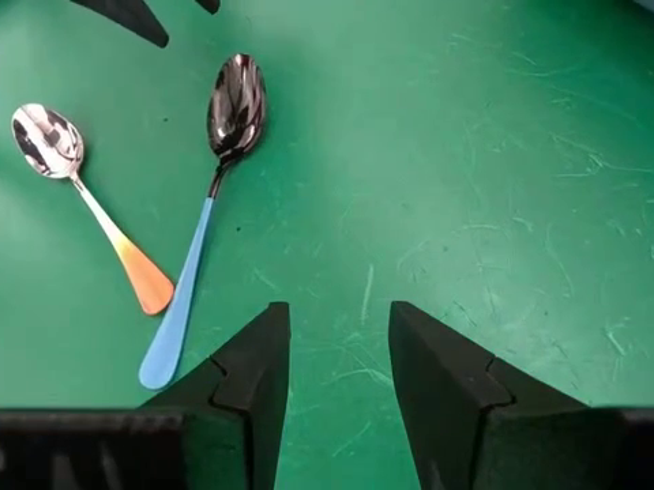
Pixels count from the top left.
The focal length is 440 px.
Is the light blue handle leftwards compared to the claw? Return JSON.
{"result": true}
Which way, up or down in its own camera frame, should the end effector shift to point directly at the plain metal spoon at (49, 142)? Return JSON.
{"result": "up"}
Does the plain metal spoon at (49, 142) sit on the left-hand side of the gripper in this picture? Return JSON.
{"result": true}
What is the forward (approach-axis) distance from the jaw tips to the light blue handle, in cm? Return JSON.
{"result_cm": 10.7}
